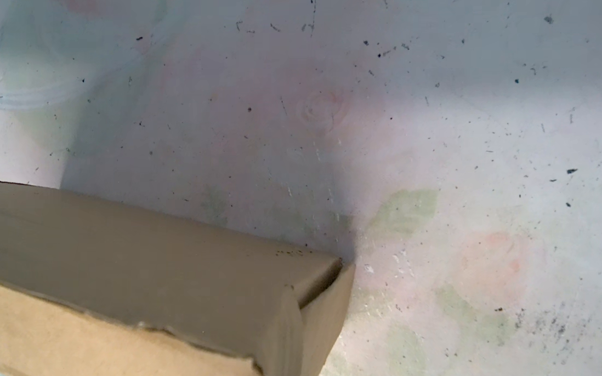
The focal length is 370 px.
1. depth from camera for the surface at (90, 37)
Use millimeters.
337 millimetres
2. If I'm looking through this camera, how far away is the surface at (569, 355) (millimeters)?
240 millimetres
3. Any idea how far the surface at (569, 355) is from the surface at (90, 37) (millimeters)?
437 millimetres
4. Find the depth of the surface at (521, 329). Use millimeters.
247 millimetres
5. Out of the surface at (208, 130) and the surface at (585, 18), which one is the farther away?
the surface at (208, 130)
6. Report the depth value at the surface at (448, 155). Use millimeters.
262 millimetres
